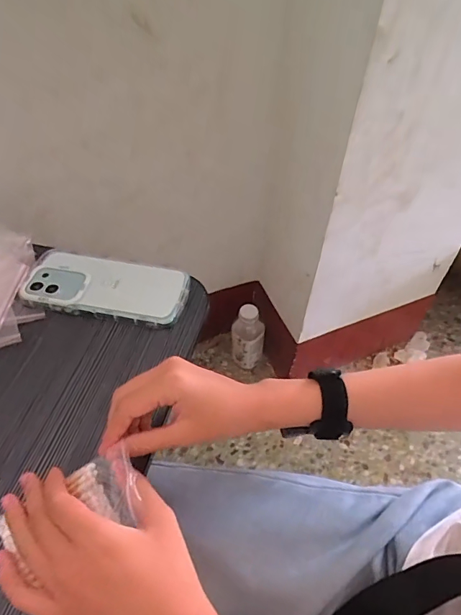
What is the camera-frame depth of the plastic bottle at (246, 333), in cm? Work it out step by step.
Edges: (249, 303), (243, 369)
Real span across the line of sight ≈ 14.5 cm
Span in pixels = sqrt((249 - 243)^2 + (369 - 303)^2) = 66 px
Focal length ≈ 420 px
Depth = focal length * real span / span in pixels = 420 * 14.5 / 66 = 92.3 cm
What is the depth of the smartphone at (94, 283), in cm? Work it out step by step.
Edges: (27, 275), (186, 301)
Real span across the line of sight ≈ 17.3 cm
Span in pixels = sqrt((186 - 27)^2 + (301 - 275)^2) = 161 px
Depth = focal length * real span / span in pixels = 420 * 17.3 / 161 = 45.1 cm
